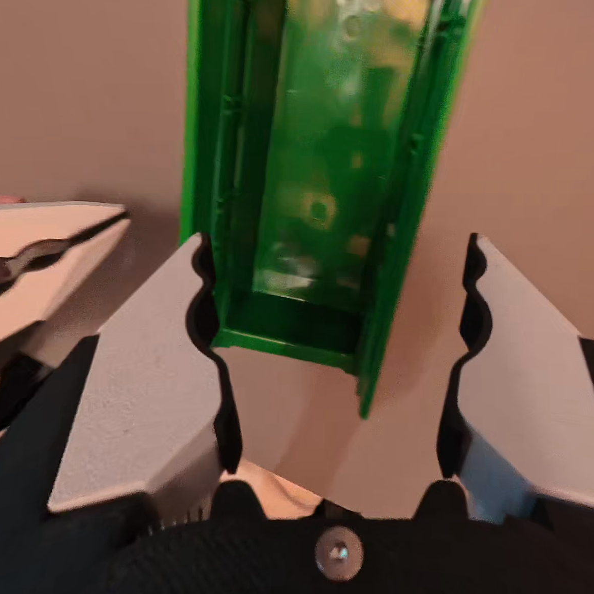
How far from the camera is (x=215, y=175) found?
19.4cm

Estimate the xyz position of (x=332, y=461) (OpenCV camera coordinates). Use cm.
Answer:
(4.2, 17.5, 45.6)

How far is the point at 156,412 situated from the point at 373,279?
0.18 meters

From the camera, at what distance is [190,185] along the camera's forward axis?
18.0cm

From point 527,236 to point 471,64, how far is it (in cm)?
13.6

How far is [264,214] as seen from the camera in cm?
26.2

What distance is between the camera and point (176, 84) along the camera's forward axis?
302 millimetres

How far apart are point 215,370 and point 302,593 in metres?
0.04

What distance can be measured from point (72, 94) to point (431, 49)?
0.890 feet

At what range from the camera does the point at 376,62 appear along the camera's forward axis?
0.21 metres

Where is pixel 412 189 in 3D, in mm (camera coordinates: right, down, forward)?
(50, -47, 167)

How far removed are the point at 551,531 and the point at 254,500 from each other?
4.1cm

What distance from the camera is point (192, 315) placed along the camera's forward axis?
9.7 centimetres

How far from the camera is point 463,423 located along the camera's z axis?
6.9 centimetres

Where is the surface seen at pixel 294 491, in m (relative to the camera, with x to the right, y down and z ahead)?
(0.003, 0.251, 0.560)

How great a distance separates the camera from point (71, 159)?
34.6 cm

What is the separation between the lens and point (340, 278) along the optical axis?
271 mm
